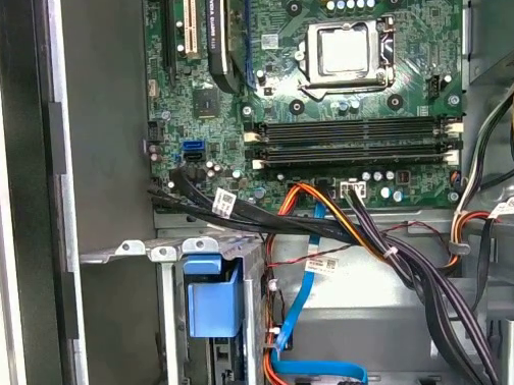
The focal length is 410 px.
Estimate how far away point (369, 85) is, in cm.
30.9
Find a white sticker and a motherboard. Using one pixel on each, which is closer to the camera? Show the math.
White sticker: pixel (224, 200), depth ~ 25.6 cm
Motherboard: pixel (331, 91), depth ~ 31.2 cm
Comparison: 25.6 < 31.2
Closer: white sticker
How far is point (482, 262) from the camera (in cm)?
24.9
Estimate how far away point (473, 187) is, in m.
0.303
